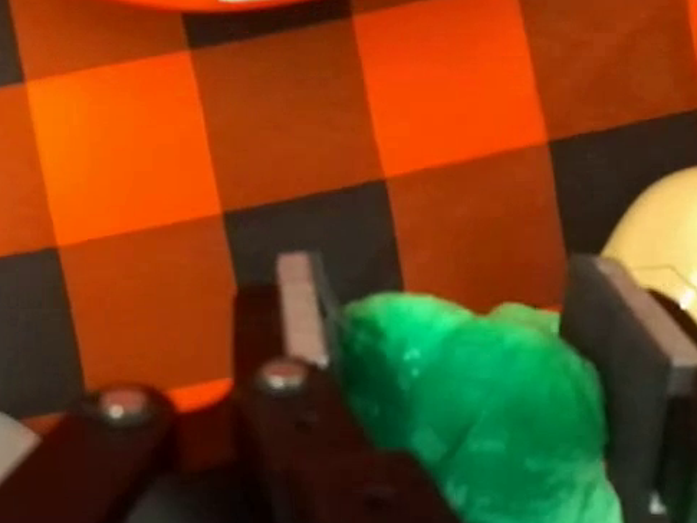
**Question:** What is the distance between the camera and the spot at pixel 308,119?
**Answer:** 25.3 cm

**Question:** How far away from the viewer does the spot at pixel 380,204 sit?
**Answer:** 25.6 cm

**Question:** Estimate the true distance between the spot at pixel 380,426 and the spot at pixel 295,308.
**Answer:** 2.1 cm

